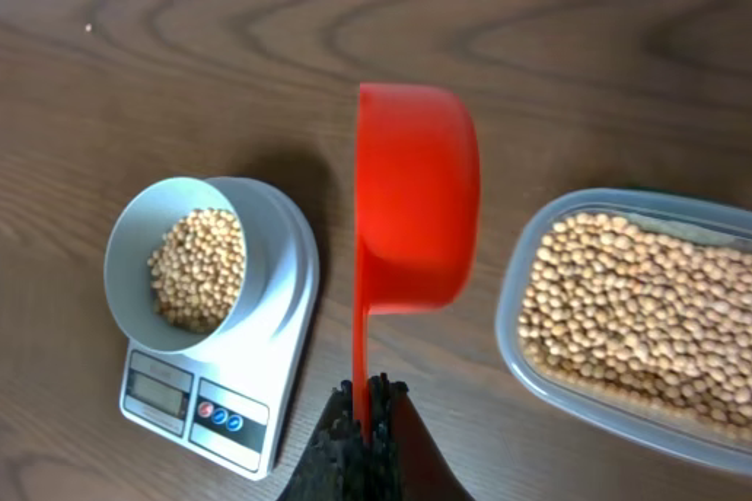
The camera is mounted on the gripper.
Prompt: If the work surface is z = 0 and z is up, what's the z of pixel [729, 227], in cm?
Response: About 6.6 cm

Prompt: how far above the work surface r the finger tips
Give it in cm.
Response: About 24.7 cm

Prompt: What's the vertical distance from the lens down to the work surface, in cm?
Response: About 33.9 cm

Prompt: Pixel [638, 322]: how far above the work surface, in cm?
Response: About 4.7 cm

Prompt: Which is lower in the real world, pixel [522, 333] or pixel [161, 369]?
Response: Pixel [161, 369]

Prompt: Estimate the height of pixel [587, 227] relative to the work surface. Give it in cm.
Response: About 5.8 cm

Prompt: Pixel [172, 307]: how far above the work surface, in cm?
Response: About 5.2 cm

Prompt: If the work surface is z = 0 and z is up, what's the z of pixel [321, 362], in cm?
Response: About 0.0 cm

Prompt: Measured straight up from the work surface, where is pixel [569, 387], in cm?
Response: About 6.1 cm

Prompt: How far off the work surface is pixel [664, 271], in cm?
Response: About 4.1 cm

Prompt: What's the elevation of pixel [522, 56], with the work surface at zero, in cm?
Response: About 0.0 cm

